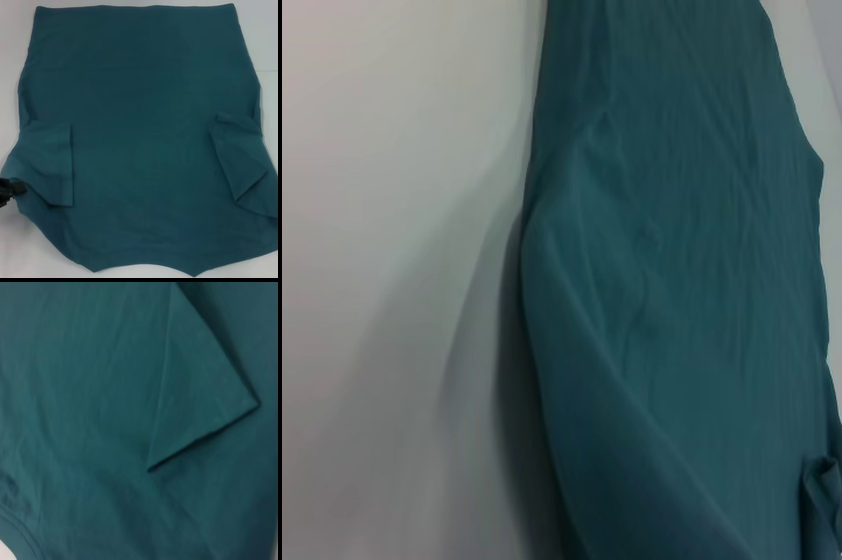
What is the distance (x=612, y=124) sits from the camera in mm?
296

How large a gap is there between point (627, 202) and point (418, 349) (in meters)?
0.151

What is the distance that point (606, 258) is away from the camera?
0.281 metres

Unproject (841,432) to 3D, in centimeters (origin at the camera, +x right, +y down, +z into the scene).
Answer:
(24.9, 13.6, 63.3)

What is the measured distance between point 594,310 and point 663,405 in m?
0.079

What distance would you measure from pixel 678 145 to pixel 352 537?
298mm

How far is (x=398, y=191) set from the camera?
0.625 feet

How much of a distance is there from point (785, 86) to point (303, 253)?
2.157 feet

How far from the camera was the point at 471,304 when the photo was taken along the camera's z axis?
0.687ft

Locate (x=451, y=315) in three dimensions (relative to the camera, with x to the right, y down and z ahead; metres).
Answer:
(-0.031, 0.010, 0.200)

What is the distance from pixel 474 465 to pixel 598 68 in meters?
0.172

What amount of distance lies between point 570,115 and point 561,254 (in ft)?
0.208

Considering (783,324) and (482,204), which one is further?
(783,324)

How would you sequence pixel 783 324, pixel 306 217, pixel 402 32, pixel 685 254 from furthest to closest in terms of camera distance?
pixel 783 324 → pixel 685 254 → pixel 402 32 → pixel 306 217

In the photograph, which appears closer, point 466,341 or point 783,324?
point 466,341

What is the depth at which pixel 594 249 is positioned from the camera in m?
0.271

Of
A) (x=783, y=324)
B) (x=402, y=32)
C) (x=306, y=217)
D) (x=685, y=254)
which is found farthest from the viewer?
(x=783, y=324)

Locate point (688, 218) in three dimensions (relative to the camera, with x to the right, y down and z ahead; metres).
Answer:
(0.071, -0.034, 0.395)

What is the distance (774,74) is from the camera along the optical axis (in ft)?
2.243

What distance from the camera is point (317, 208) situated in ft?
0.542

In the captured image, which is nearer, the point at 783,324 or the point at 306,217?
the point at 306,217

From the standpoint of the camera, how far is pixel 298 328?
15.5 centimetres

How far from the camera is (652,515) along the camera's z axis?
0.742 feet
